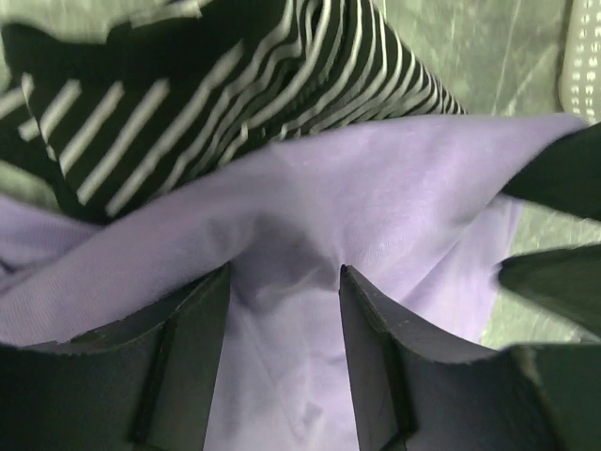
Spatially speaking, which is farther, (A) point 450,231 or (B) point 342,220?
(A) point 450,231

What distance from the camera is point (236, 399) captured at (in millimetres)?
152

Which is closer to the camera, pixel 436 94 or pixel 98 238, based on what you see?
pixel 98 238

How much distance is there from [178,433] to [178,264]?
49 millimetres

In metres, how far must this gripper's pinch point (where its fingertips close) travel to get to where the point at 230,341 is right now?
0.036

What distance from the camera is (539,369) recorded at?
0.032 meters

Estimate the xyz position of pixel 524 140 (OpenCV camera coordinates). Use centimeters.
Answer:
(10.6, -4.1, 17.1)

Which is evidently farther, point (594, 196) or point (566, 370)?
point (594, 196)

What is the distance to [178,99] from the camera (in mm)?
112

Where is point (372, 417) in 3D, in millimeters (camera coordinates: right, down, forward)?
(17, 44, 85)

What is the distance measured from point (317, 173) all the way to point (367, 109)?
0.042 metres

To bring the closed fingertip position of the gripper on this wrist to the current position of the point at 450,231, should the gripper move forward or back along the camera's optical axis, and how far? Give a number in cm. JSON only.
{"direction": "forward", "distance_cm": 3.2}

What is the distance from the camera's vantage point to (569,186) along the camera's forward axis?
173 mm

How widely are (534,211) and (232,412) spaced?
373 millimetres

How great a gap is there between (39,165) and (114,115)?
1.55 inches

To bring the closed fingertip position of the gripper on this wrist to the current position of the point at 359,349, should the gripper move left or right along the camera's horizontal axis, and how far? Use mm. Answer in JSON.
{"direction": "right", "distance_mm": 23}

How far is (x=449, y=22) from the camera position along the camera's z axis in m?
0.234

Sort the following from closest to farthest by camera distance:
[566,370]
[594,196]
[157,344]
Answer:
1. [566,370]
2. [157,344]
3. [594,196]

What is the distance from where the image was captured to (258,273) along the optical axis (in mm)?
146

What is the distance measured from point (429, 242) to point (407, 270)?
17mm

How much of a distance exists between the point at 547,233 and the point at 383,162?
36.3cm

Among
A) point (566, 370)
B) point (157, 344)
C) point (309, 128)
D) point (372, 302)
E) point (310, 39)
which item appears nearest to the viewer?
point (566, 370)

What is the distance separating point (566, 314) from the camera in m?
0.122

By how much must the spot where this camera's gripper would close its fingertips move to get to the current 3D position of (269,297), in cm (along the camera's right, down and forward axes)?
(-0.6, 1.1, 0.1)

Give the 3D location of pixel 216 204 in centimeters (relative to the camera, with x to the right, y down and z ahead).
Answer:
(-2.8, -0.8, 12.5)

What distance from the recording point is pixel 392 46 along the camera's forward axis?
0.155 meters

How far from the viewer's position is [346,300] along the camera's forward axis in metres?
0.133
